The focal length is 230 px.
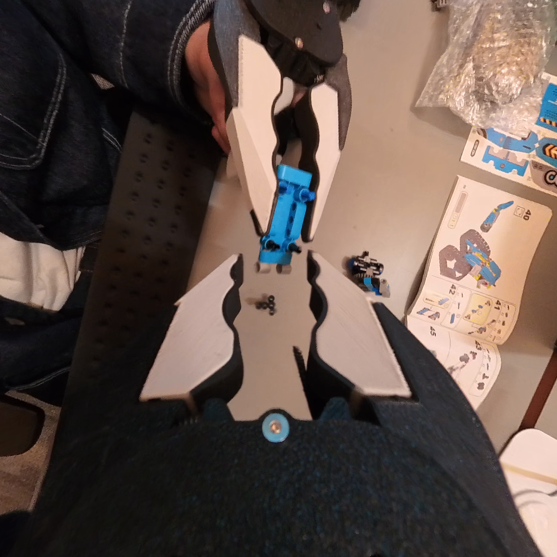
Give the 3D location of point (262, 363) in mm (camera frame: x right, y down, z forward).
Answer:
(-20, 110, 303)

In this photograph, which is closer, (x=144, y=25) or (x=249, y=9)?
(x=249, y=9)

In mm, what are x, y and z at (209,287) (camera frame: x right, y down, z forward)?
(-30, 4, 102)

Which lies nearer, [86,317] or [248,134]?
[248,134]

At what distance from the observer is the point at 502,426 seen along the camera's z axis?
0.317m

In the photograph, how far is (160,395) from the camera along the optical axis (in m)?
0.062

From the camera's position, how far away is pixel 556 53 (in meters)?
0.284

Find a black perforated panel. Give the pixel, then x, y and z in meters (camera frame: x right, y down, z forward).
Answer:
(144,241), at (-0.150, -0.042, 0.263)

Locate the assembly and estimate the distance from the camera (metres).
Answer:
[286,217], 0.144 metres

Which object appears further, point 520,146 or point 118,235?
point 520,146

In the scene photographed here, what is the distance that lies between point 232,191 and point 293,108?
0.140 m

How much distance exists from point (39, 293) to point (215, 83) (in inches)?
12.72

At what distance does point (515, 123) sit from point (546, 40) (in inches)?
3.09

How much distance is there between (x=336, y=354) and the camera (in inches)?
2.85

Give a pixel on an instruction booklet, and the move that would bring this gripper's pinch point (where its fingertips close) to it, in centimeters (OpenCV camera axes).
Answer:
[482, 271], offset (25.8, 0.6, 14.3)

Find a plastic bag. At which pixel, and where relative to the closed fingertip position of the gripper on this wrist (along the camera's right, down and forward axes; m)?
[488,60], offset (0.216, -0.209, 0.088)

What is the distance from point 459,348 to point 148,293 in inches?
15.10

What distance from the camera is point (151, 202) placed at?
26.0 cm

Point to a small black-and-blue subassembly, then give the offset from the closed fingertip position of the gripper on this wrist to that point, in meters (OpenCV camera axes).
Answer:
[369, 276], offset (0.107, 0.012, 0.119)

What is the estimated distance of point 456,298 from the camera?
11.42 inches

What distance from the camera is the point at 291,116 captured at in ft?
0.541

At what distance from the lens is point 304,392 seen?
307mm
